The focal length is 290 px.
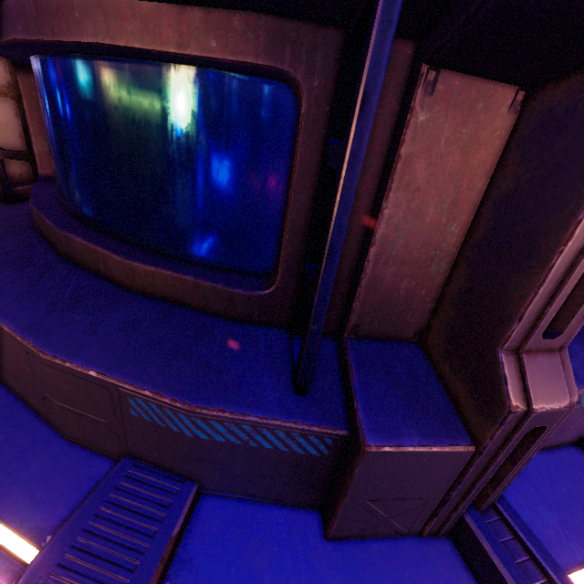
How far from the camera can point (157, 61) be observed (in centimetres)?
143

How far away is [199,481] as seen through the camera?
1.57 m

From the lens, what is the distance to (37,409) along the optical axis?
1835 mm

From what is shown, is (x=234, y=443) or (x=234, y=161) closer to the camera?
(x=234, y=443)

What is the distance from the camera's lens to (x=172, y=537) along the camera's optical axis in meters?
1.36

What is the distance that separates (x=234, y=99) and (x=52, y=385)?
1.75 m

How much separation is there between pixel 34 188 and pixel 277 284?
2.81 metres

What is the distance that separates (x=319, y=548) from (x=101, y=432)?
1311 millimetres

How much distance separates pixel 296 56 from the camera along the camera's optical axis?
115 cm

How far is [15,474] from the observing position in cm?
156

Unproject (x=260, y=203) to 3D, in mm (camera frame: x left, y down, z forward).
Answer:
(177, -496, 1644)

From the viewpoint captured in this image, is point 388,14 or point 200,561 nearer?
point 388,14

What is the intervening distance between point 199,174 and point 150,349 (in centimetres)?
98

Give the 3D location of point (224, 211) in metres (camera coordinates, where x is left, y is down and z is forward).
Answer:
(0.39, -0.46, 1.68)

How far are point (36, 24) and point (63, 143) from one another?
75 cm

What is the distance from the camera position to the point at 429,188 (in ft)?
4.11

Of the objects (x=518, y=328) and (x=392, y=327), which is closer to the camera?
(x=518, y=328)

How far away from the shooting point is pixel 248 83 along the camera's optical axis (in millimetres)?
1394

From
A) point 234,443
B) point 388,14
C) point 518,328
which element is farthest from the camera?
point 234,443

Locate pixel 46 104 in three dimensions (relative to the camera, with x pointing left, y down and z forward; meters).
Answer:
(1.72, -1.32, 2.05)

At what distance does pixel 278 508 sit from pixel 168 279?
144 centimetres

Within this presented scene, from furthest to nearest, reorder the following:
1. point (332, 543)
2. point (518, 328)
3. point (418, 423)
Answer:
1. point (332, 543)
2. point (418, 423)
3. point (518, 328)

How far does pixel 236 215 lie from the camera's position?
5.53ft
